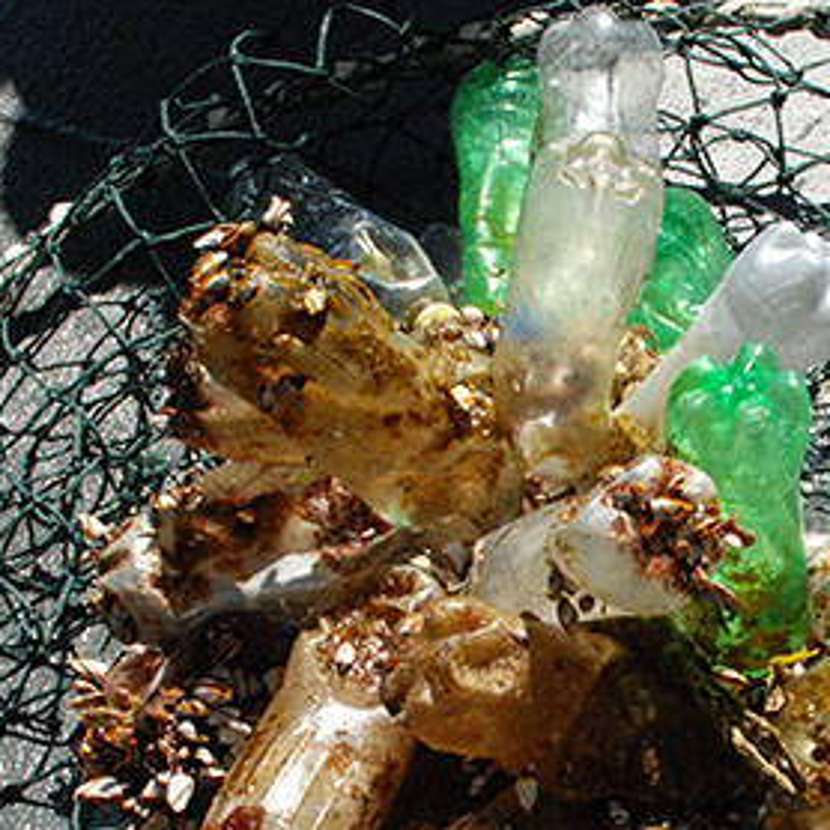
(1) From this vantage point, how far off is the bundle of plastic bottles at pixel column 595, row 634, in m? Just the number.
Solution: 1.17
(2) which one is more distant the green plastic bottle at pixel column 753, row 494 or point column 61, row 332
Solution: point column 61, row 332
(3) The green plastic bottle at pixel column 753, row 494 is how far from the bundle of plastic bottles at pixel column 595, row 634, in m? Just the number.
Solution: 0.10
